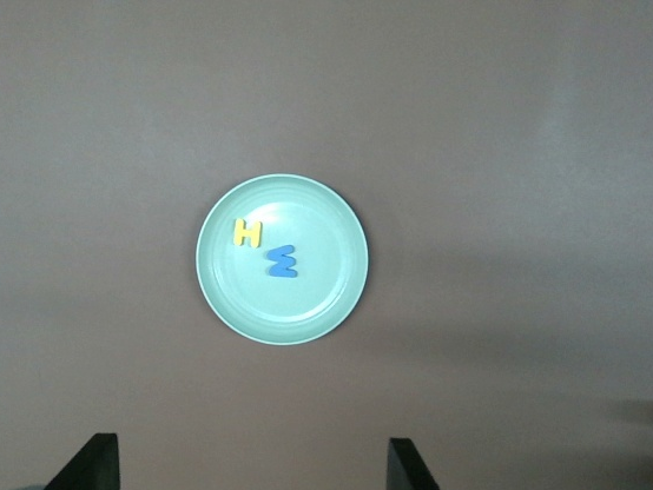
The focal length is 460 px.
Along the direction of approach, how far does the green plate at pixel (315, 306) lie ahead of the tips? Reply in plain English.
Answer:
Looking down the gripper's axis, the fingertips are behind the green plate by 391 millimetres.
Left or right: which way must the jaws travel to line up with the green plate? Reply in plain English.
Answer:
The green plate lies to the gripper's right.
